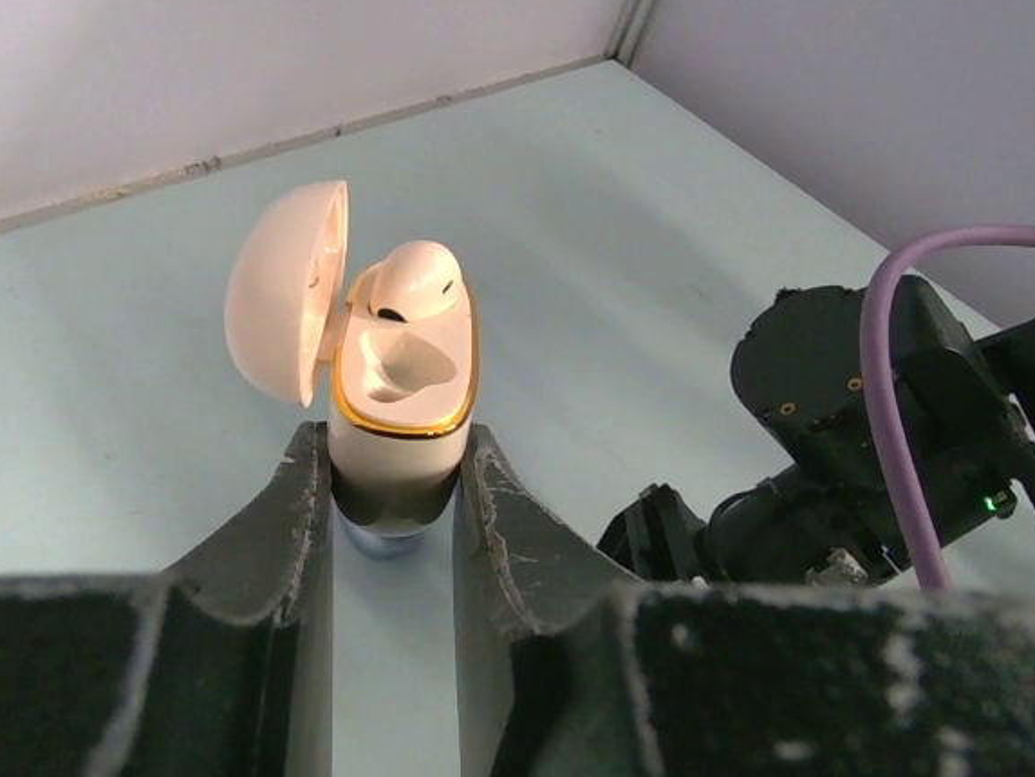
Based on the photo, is the domed hinged lid too wide to grip with fingers that open to 2 in?
no
Is the earbud under 1.1 in wide?
yes
From the domed hinged lid @ 289,266 to the cream case @ 391,335: what is the 3D move in camera-relative left/right, up/down and forward/back?
right by 0.6 in, down by 0.4 in, forward by 0.4 in
